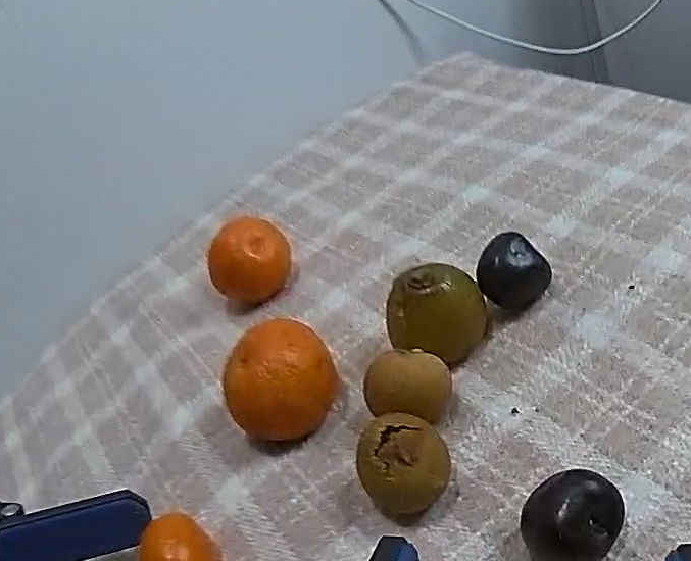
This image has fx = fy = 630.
- How much farther from the camera is point 649,68 than point 178,220 (inches)? Return JSON.
- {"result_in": 4.0}
- From the camera's point of view, which is nearer: point 549,521 or point 445,492? Return JSON.
- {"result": "point 549,521"}
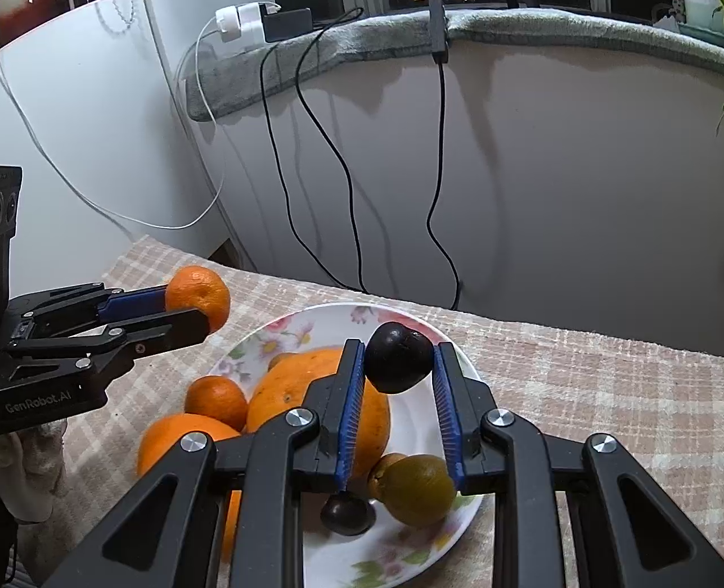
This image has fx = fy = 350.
- How much farther from the camera is point 535,28 than point 204,394 (inches)? Return JSON.
- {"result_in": 1.1}
- From the camera's point of view, which is nearer: point 225,59 or point 270,186? Return JSON.
- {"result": "point 225,59"}
